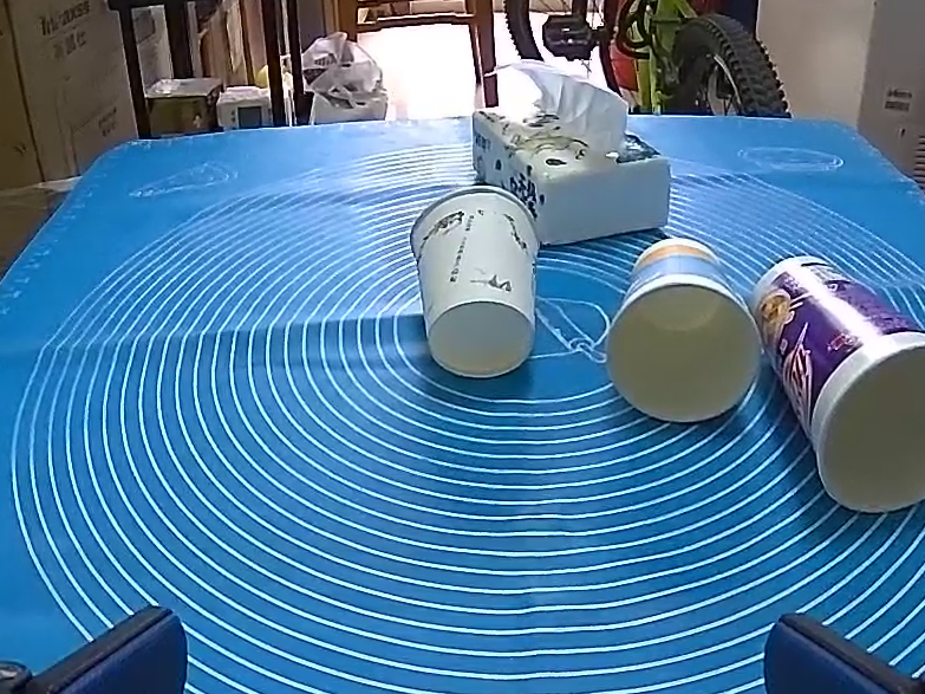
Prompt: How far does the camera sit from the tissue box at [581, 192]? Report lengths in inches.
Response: About 20.8 in.

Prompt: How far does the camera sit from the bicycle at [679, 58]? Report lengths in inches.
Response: About 42.1 in.

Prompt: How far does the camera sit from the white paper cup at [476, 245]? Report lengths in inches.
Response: About 16.7 in.

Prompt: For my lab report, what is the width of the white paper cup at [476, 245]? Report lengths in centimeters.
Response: That'd be about 5.5 cm.

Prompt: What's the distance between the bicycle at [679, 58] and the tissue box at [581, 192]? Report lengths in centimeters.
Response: I get 65.9 cm.

